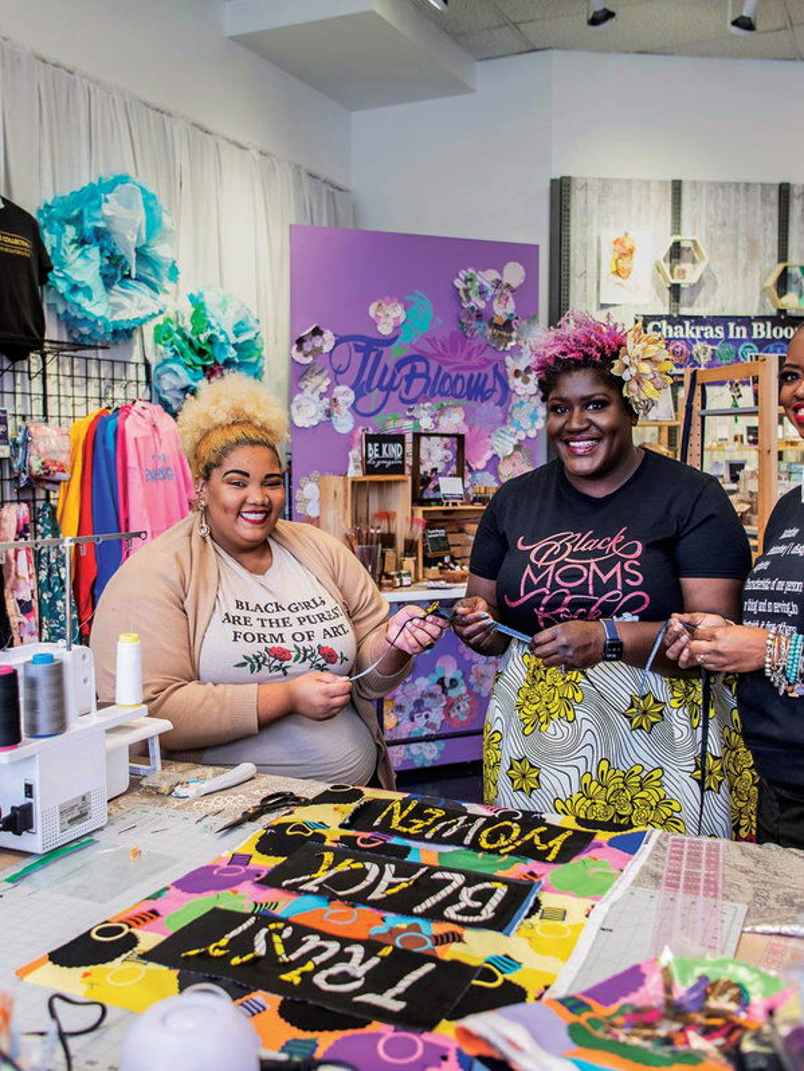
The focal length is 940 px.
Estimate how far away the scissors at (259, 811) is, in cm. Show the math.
Edge pixels: (218, 830), (309, 800)
True size across the view ≈ 18.6 cm
Size in the image = √((309 − 218)² + (830 − 800)²) = 96 px
Depth = focal length × true size / size in the image = 940 × 18.6 / 96 = 182.1 cm
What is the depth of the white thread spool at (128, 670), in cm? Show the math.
Edge pixels: (128, 633), (128, 707)
True size across the view ≈ 14.8 cm
Size in the image = 707 − 633 = 74 px
Depth = focal length × true size / size in the image = 940 × 14.8 / 74 = 188.0 cm
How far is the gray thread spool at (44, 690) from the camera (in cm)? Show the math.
Edge pixels: (41, 653), (44, 738)
True size across the view ≈ 15.0 cm
Size in the image = √((44 − 41)² + (738 − 653)²) = 85 px
Depth = focal length × true size / size in the image = 940 × 15.0 / 85 = 165.9 cm
